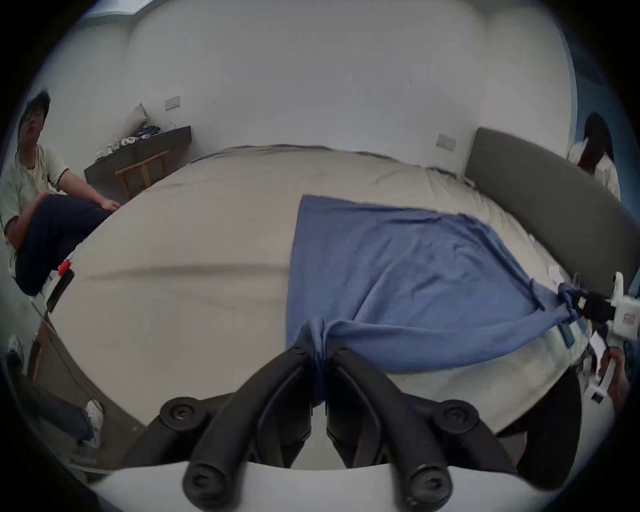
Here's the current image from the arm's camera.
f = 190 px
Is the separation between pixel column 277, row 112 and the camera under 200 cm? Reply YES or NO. YES.
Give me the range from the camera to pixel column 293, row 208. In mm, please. 464 mm.
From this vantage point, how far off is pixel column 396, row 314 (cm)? 23.4 cm.
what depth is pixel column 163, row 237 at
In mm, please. 339 mm.
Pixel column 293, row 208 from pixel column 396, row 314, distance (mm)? 350 mm.
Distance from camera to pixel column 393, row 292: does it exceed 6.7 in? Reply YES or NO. YES.
